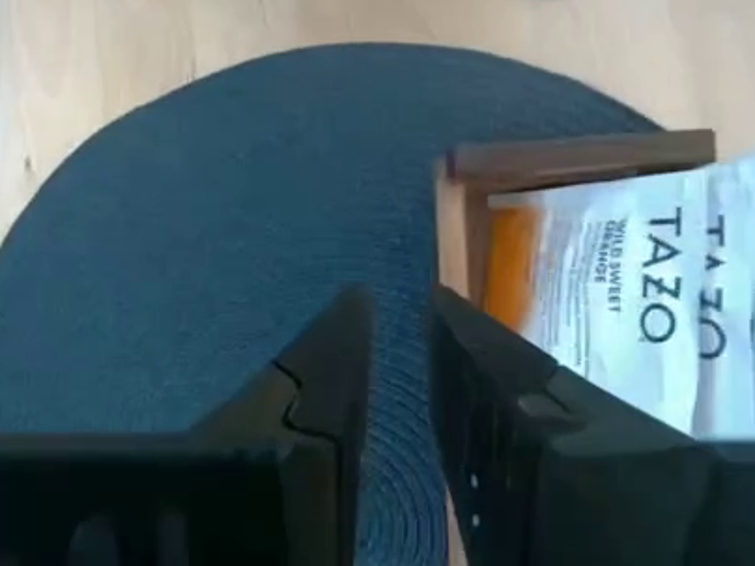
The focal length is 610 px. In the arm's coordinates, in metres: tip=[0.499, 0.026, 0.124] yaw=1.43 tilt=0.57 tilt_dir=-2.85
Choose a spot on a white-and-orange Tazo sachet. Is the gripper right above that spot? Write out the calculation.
White-and-orange Tazo sachet: pixel (666, 296)
Spot straight below the gripper: (452, 326)
Offset right in the picture ≈ 0.059 m
Offset up in the picture ≈ 0.008 m
Picture right, in the arm's axes = (cos(yaw), sin(yaw)) = (cos(1.43), sin(1.43)) = (0.140, 0.990)
Picture up, in the arm's axes = (-sin(yaw), cos(yaw)) = (-0.990, 0.140)
Move = offset right · picture right + offset up · picture up = 0.059 · (0.140, 0.990) + 0.008 · (-0.990, 0.140) = (0.000, 0.060) m
Target = tip + move = (0.499, 0.026) + (0.000, 0.060) = (0.499, 0.086) m
Distance to move = √(0.000² + 0.060²) = 0.060 m
Lined up (within 0.02 m)? 0.060 ≥ 0.02, so no
